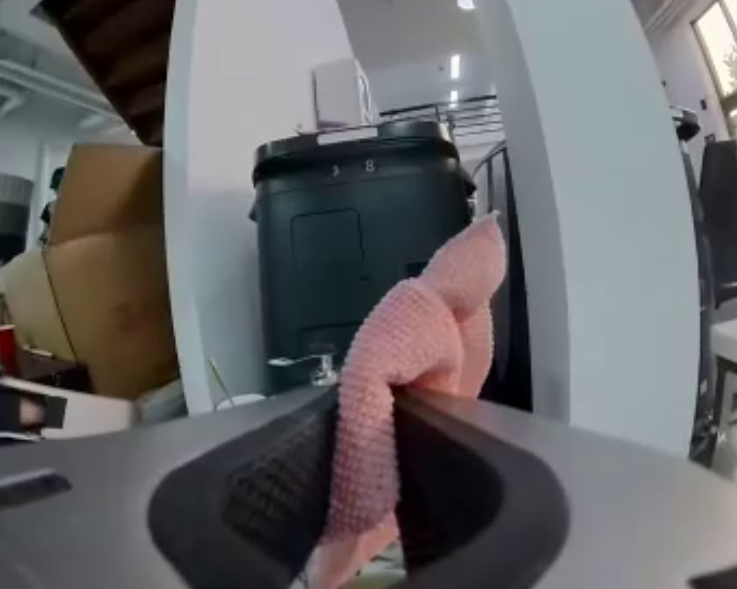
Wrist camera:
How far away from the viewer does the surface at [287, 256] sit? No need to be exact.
Around 72 cm
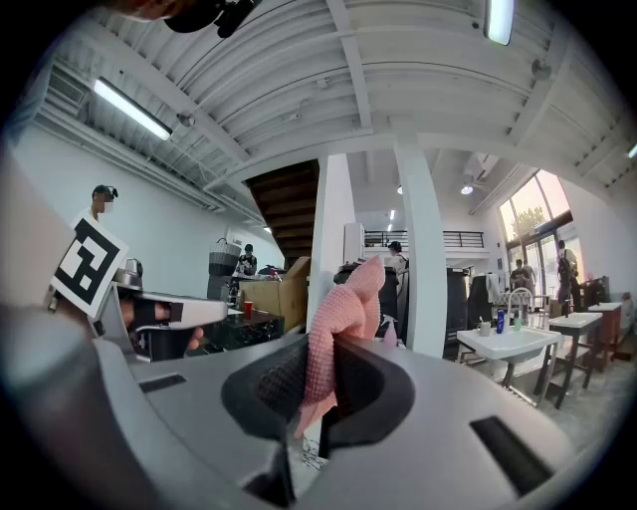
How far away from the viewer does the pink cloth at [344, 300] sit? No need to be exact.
Around 10 cm
